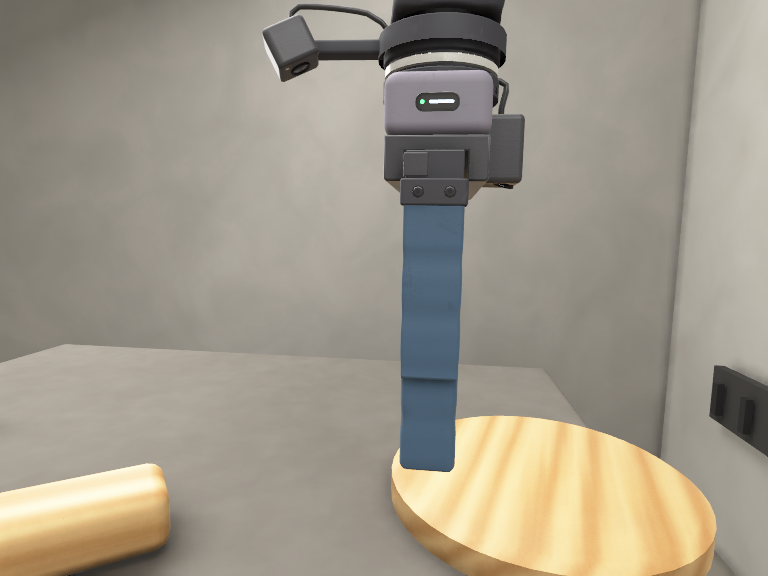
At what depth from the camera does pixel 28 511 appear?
334mm

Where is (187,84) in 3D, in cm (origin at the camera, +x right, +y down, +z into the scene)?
(-84.3, -87.3, 206.2)

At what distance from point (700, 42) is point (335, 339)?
5.981ft

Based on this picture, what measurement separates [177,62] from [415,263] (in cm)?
227.1

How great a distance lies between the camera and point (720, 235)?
5.295 feet

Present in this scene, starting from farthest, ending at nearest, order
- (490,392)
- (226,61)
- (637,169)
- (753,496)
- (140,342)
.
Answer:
(140,342) → (226,61) → (637,169) → (753,496) → (490,392)

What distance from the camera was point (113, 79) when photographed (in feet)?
6.891

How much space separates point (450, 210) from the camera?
0.196 metres

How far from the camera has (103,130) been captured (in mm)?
2132

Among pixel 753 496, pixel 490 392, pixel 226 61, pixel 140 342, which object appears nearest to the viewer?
pixel 490 392

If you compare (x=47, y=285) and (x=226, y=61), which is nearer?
(x=226, y=61)

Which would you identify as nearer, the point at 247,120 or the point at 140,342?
the point at 247,120

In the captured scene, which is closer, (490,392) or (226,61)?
(490,392)

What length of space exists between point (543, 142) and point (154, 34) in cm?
169.9

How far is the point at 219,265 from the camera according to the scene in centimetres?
213.6

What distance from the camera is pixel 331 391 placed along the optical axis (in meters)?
0.748

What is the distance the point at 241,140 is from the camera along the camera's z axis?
2061 mm

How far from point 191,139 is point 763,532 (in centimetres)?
243.9

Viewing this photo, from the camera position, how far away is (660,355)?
194.8 centimetres

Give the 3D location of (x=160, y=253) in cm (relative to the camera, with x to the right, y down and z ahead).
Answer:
(-100.6, -15.5, 216.4)

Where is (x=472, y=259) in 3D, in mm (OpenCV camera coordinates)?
(368, -118, 1997)

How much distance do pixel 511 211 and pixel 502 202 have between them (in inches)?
2.04

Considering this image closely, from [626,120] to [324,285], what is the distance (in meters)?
1.377
